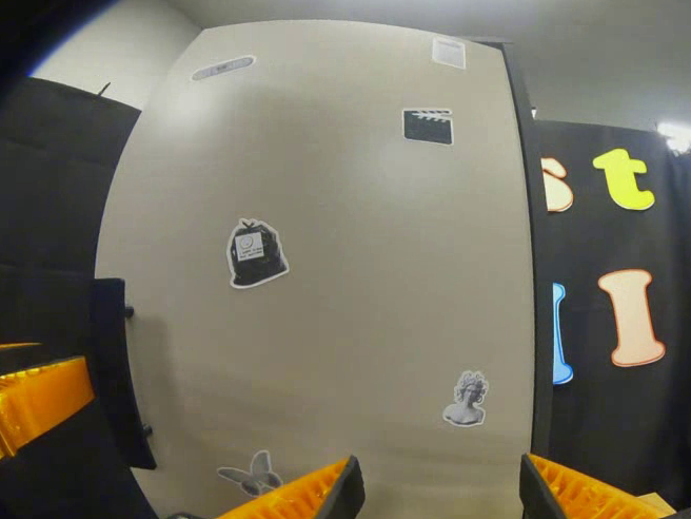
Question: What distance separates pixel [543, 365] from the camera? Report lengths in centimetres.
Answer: 23.2

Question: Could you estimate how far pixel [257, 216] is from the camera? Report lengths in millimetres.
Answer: 196

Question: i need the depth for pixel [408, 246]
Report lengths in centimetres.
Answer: 22.5

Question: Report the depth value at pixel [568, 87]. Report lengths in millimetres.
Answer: 1055

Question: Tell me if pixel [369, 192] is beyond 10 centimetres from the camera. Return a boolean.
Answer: true

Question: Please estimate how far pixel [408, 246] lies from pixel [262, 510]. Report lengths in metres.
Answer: 0.192

